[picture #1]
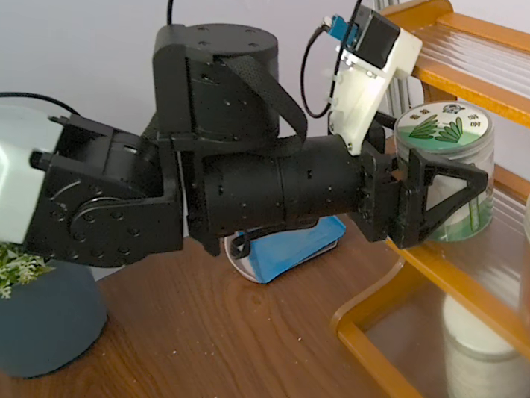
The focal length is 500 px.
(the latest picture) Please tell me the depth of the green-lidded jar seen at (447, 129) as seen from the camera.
0.39 metres

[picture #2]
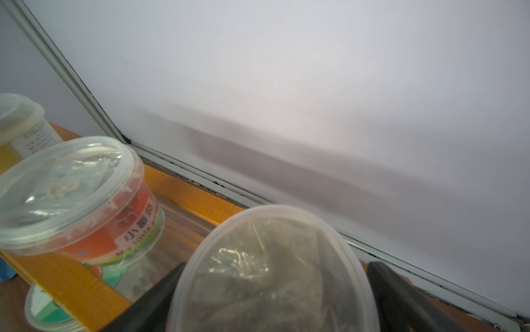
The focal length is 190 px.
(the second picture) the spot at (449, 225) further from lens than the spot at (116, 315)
yes

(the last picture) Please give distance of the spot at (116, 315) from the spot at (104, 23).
0.45 metres

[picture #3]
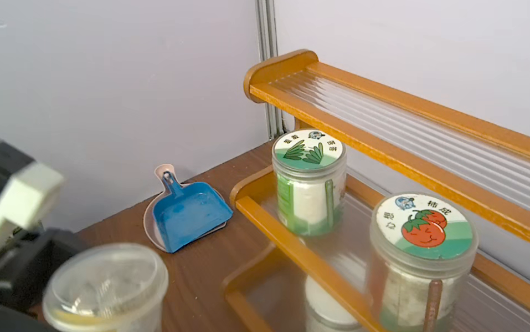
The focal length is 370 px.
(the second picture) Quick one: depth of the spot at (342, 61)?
0.20 metres

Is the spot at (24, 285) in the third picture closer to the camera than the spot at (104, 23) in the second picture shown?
yes

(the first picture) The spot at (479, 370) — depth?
0.39 metres

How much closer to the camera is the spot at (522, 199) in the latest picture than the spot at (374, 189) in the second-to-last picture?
0.05 metres

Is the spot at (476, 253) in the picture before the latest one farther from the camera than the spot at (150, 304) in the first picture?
no

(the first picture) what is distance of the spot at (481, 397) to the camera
0.41 metres

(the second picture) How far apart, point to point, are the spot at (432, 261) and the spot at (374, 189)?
0.19 metres

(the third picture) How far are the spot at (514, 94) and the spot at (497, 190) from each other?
0.26 metres

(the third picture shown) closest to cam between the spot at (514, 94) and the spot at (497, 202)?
the spot at (497, 202)

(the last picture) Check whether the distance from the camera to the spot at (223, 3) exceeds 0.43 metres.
yes

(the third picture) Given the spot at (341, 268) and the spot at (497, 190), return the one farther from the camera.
the spot at (341, 268)

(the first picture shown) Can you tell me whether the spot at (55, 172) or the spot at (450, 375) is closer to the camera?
the spot at (55, 172)

